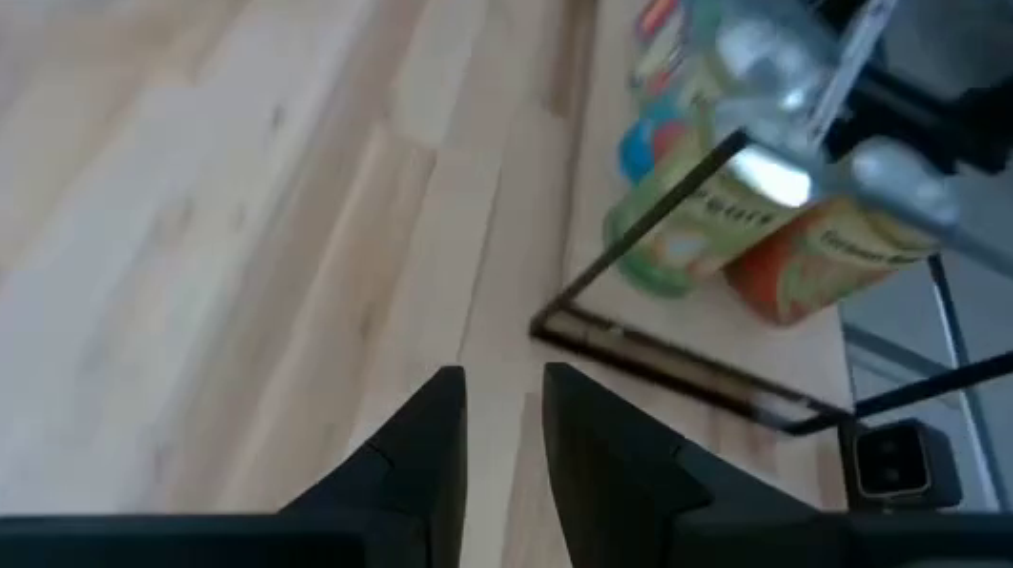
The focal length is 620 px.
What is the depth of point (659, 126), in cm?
36.7
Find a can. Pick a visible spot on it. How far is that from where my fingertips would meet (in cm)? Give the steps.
Where the fingertips would meet: at (503, 392), depth ≈ 11.0 cm
Can: at (756, 193), depth ≈ 27.6 cm
Forward = object depth − fingertip depth = 27.6 − 11.0 = 16.6 cm
Right of the fingertips ≈ 12.9 cm
Down from the fingertips ≈ -6.0 cm
Straight-line distance = √(forward² + right² + down²) = √(16.6² + 12.9² + (-6.0)²) = 21.9 cm
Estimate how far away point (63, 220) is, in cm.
30.5
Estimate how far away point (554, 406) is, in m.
0.095
